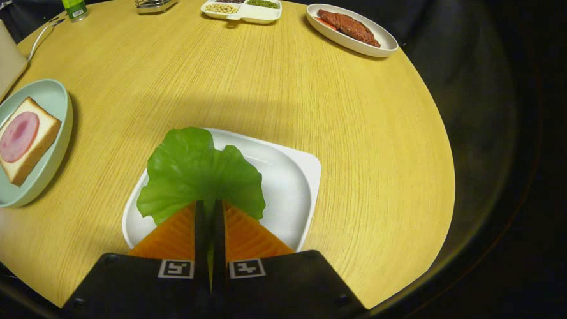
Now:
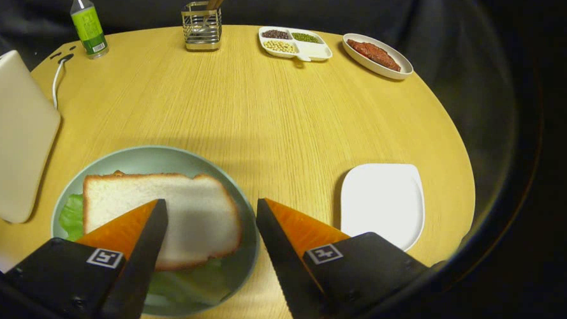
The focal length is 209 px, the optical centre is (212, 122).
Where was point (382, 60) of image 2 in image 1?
[354, 33]
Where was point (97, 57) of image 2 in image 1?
[78, 20]
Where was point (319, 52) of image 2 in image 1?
[263, 15]
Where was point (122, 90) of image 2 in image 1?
[73, 47]
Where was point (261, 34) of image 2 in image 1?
out of view
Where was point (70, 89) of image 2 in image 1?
[45, 45]
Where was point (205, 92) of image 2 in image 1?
[122, 47]
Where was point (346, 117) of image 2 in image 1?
[241, 78]
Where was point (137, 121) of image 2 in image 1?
[65, 69]
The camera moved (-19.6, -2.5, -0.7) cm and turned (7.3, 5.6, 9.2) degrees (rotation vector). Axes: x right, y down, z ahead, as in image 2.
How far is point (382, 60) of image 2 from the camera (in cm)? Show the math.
Match in image 1: (354, 33)
Lens distortion: too large to triangulate
Depth by eye ≈ 34.8 cm
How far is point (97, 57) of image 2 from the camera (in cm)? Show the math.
Match in image 1: (78, 20)
Lens distortion: too large to triangulate
Depth by eye ≈ 45.6 cm
